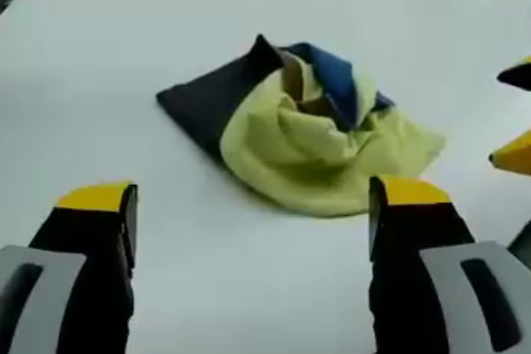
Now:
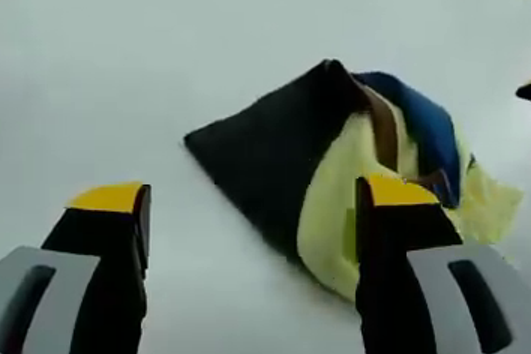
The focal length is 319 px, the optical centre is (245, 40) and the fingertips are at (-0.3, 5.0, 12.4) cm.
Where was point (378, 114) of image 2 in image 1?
[288, 66]
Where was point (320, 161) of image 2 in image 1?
[246, 102]
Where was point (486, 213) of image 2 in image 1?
[402, 148]
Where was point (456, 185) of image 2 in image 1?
[352, 113]
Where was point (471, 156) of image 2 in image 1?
[382, 100]
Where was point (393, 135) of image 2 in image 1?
[300, 80]
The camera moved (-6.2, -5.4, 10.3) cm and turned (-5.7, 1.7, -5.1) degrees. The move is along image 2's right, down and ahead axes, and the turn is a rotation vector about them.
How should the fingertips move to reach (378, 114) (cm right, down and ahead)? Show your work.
In image 1: (288, 66)
Lens distortion: too large to triangulate
Depth by eye ~ 20.5 cm
Right of the camera ~ 9.3 cm
Down from the camera ~ 5.2 cm
From the fingertips = (right, down, depth) - fingertips = (9.3, 5.2, 20.5) - (-0.3, 5.0, 12.4) = (9.6, 0.2, 8.1) cm
If I closed now, would that point be between the fingertips? no
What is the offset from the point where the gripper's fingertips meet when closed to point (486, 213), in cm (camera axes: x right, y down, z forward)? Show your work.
In image 1: (402, 148)
Lens distortion: too large to triangulate
Depth by eye ~ 17.5 cm
Right of the camera ~ 19.8 cm
Down from the camera ~ 14.2 cm
From the fingertips = (right, down, depth) - fingertips = (19.8, 14.2, 17.5) - (-0.3, 5.0, 12.4) = (20.1, 9.2, 5.1) cm
If I closed now, would that point be between the fingertips? no
